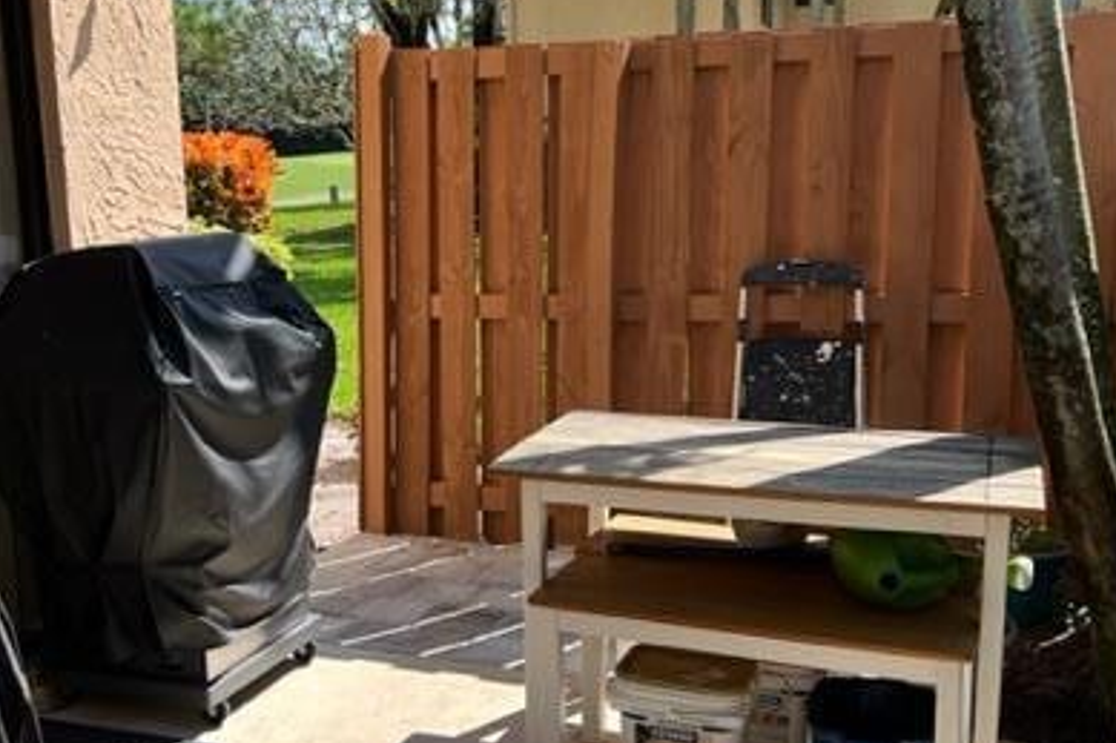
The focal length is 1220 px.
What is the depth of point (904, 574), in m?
2.930
